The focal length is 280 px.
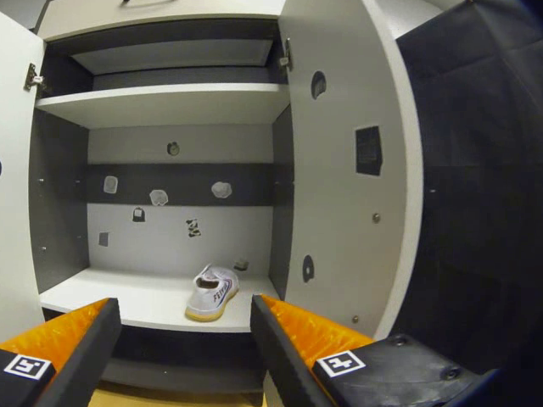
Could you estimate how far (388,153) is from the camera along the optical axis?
19.0 cm

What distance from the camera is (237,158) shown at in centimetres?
67.1

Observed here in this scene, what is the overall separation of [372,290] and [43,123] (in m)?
0.595

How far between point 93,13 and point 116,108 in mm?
233

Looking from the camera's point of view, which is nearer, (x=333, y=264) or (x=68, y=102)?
(x=333, y=264)

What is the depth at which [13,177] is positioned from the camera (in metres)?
0.287

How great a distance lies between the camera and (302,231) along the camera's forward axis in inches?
15.58

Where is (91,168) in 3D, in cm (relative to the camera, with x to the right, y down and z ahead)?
(-47.5, -10.2, 60.2)

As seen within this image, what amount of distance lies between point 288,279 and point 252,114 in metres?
0.391

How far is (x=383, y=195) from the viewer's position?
7.88 inches

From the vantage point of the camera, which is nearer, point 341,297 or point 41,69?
point 341,297

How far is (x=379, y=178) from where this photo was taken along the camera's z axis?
204 millimetres

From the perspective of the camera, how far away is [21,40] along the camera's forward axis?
22.2 cm

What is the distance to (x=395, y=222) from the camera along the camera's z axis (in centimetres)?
18.3

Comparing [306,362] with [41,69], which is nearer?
[306,362]

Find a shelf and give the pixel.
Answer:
(148, 299)

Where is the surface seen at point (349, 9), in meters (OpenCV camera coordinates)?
(0.092, -0.190, 0.184)

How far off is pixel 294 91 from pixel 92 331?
428mm
